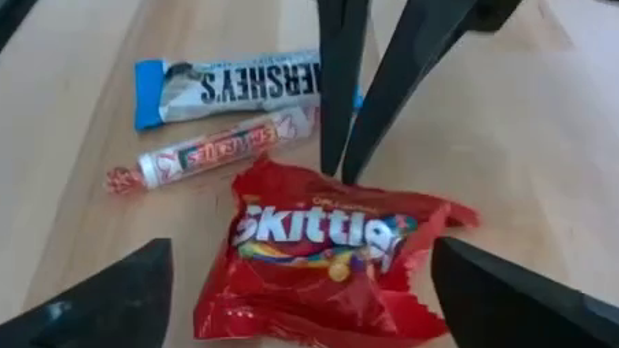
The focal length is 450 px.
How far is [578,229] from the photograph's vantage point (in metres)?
0.14

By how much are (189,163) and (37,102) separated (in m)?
0.09

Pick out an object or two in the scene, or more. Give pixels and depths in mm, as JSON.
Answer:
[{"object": "blue-and-white bar", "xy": [234, 80], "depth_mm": 174}, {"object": "thin pinkish stick", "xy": [214, 155], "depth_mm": 154}]

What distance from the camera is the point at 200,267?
0.443 feet

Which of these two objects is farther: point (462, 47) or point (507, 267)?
point (462, 47)

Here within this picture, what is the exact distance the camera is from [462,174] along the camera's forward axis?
0.16 metres

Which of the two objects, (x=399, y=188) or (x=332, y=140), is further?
(x=399, y=188)

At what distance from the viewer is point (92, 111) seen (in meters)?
0.18

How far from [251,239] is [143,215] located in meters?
0.05

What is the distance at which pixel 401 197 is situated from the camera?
14.4 cm

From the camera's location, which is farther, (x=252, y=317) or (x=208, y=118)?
(x=208, y=118)

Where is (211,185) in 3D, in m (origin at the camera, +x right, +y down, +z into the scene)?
(-0.035, 0.004, 0.156)

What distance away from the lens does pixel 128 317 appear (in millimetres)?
75

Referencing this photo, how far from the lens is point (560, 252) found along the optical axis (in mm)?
140

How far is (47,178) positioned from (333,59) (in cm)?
11.4

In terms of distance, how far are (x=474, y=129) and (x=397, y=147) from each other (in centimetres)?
3.1

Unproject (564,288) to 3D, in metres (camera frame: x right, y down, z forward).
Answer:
(0.045, 0.020, 0.081)

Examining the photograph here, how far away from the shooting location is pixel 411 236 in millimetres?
128
